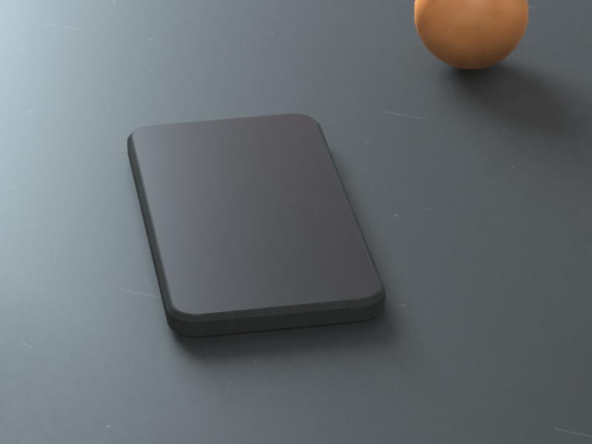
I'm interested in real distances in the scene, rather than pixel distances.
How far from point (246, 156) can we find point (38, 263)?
9.0cm

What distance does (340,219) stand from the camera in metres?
0.841

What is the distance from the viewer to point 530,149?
904 mm

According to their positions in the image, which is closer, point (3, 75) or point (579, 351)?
point (579, 351)

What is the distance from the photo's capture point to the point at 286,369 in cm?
77.2

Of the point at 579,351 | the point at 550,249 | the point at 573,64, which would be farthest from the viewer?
the point at 573,64

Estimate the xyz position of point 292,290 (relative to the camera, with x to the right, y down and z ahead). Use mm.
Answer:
(-1, 21, 798)

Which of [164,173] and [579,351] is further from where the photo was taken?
[164,173]

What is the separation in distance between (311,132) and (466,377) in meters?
0.162

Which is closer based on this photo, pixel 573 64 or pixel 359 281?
pixel 359 281

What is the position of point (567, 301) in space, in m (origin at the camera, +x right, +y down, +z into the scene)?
(0.086, 0.025, 0.805)

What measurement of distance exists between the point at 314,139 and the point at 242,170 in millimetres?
34

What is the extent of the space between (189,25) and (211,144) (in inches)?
5.01

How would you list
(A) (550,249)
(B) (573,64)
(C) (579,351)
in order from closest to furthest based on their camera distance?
(C) (579,351)
(A) (550,249)
(B) (573,64)

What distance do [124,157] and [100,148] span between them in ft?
0.040

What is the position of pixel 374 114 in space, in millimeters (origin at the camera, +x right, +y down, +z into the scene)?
(29, -39, 932)

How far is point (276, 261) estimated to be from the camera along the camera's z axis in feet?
2.675

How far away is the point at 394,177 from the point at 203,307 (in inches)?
4.80

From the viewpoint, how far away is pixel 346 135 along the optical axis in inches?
36.10

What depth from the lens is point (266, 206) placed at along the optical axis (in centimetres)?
85.0

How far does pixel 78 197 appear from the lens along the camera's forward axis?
0.877 metres

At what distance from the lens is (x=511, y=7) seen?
944mm

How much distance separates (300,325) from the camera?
791mm
